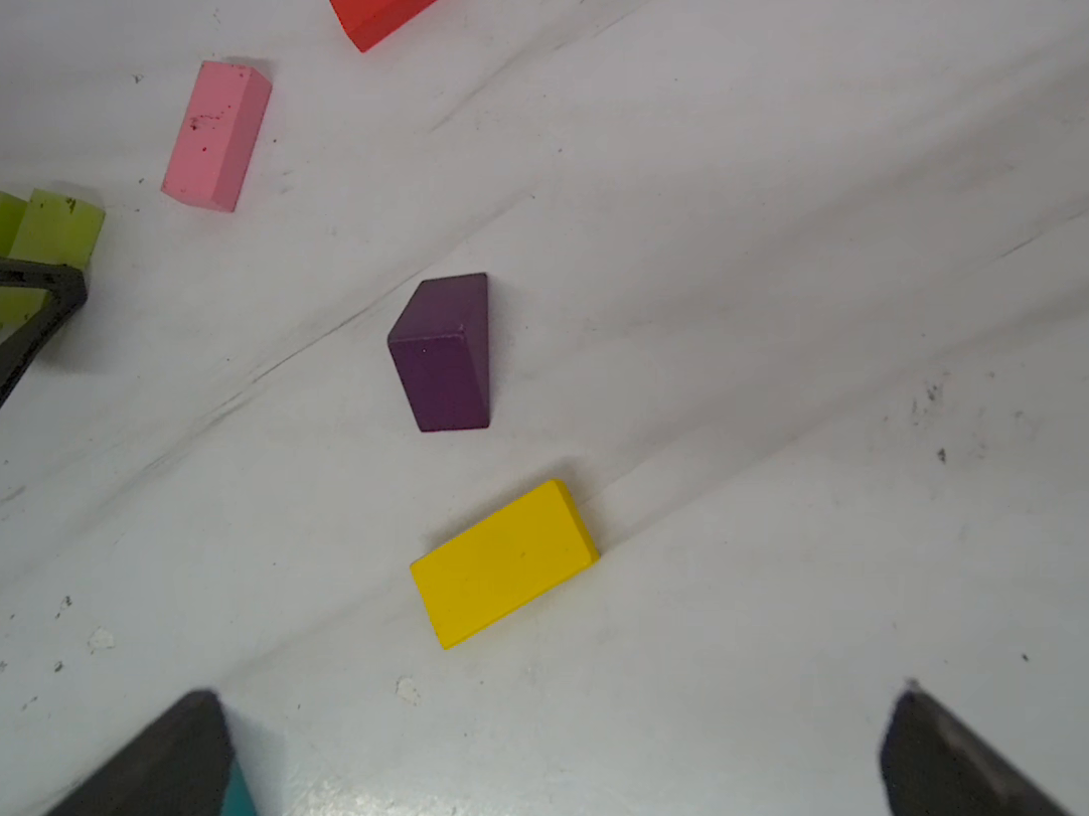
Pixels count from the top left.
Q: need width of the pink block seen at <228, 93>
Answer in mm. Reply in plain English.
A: Probably around 31 mm.
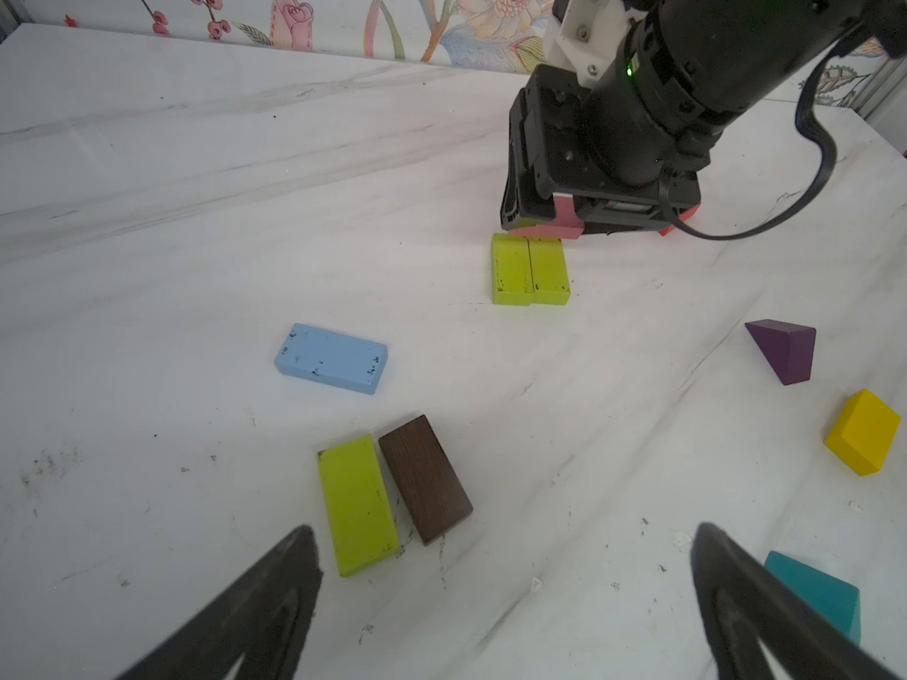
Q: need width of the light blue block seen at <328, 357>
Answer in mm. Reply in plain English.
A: Probably around 31 mm.
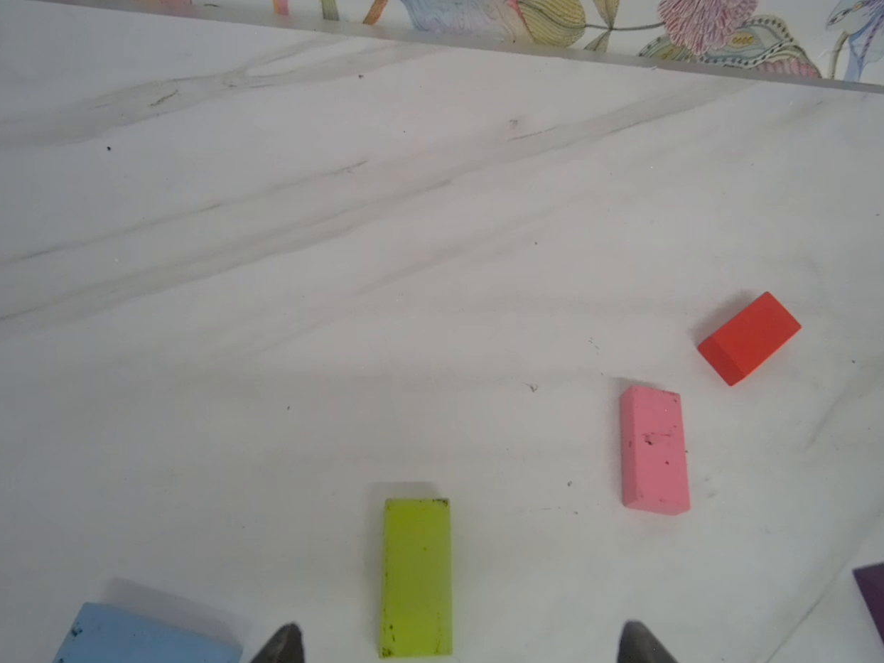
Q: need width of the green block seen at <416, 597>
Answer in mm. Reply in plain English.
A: Probably around 29 mm.
